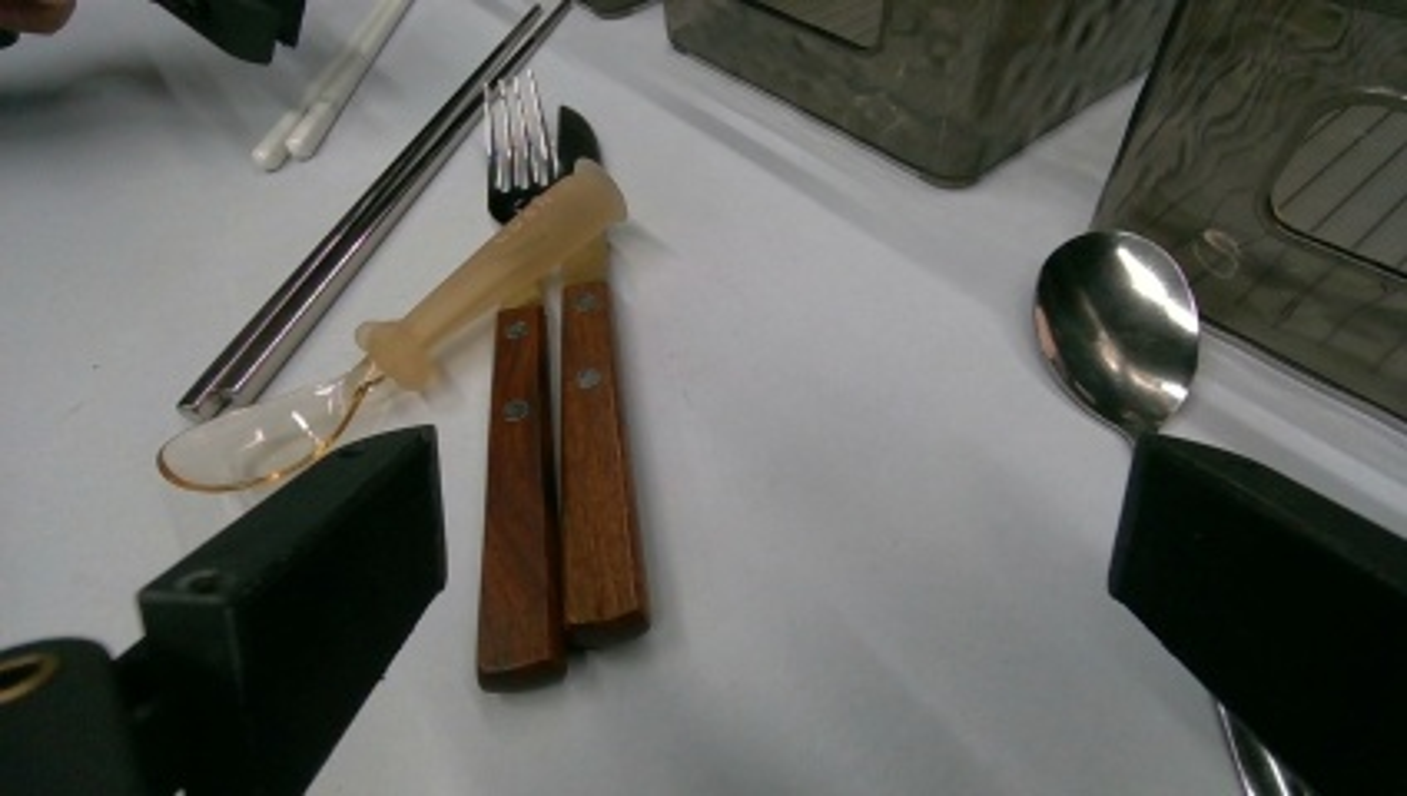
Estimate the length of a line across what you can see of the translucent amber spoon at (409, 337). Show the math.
Physical span ≈ 12.4 cm
Endpoints: (187, 488), (619, 196)
Apparent span = √((619 − 187)² + (488 − 196)²) = 521 px
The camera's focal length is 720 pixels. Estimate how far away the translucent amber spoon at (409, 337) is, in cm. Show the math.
Distance = focal length × physical span ÷ apparent span = 720 × 12.4 ÷ 521 = 17.1 cm
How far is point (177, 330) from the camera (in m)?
0.210
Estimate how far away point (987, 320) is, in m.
0.184
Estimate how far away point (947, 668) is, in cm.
13.1
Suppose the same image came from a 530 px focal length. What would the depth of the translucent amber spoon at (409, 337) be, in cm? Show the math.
Distance = focal length × physical span ÷ apparent span = 530 × 12.4 ÷ 521 = 12.6 cm
